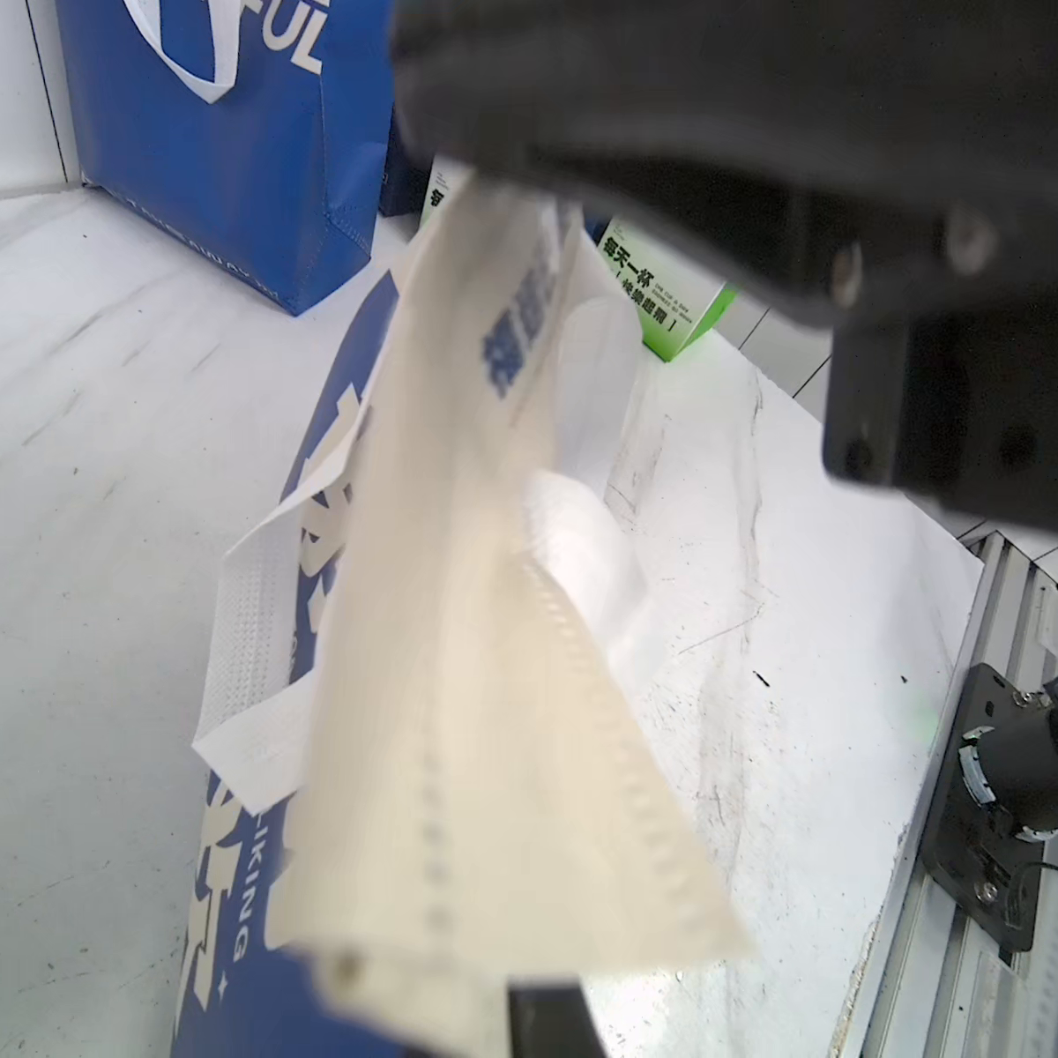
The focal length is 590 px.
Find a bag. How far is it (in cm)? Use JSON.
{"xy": [242, 156], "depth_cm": 37.2}
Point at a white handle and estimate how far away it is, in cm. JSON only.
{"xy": [225, 63], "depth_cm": 34.1}
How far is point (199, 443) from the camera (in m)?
0.351
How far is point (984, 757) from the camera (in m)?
0.393
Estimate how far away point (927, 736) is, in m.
0.424
